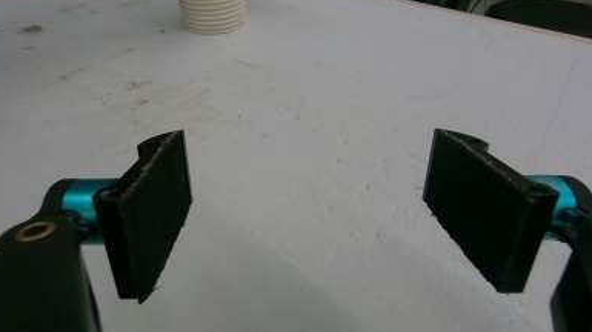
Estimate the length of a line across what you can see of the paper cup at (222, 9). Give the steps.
Real span ≈ 6.8 cm
Edges: (182, 9), (245, 9)
Span in the image = 245 - 182 = 63 px
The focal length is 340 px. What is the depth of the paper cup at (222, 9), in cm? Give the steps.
Depth = focal length × real span / span in the image = 340 × 6.8 / 63 = 36.7 cm
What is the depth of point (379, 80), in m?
0.29
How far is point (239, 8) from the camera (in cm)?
36.4
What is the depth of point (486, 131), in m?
0.23
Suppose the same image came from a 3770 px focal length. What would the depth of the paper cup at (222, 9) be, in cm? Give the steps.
Depth = focal length × real span / span in the image = 3770 × 6.8 / 63 = 406.9 cm
